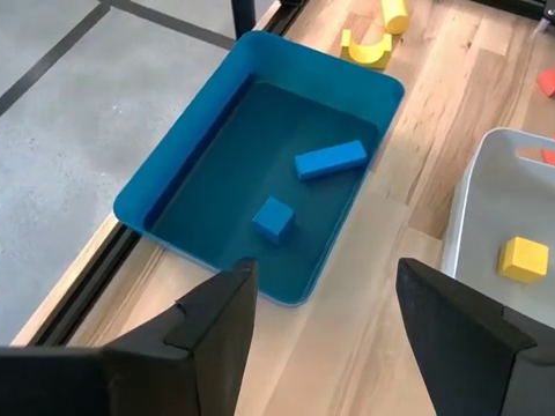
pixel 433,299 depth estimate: 81mm.
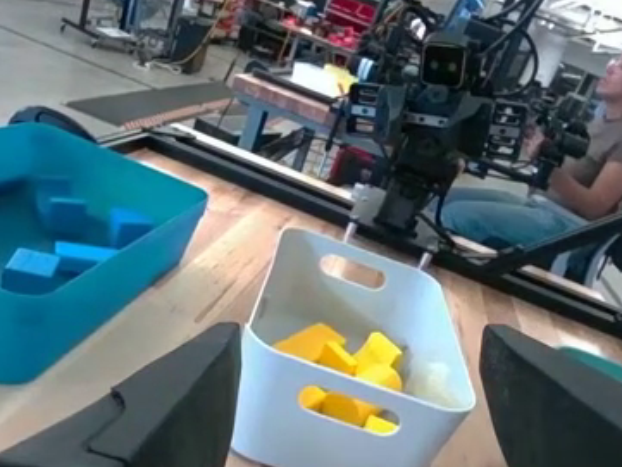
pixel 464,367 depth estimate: 340mm.
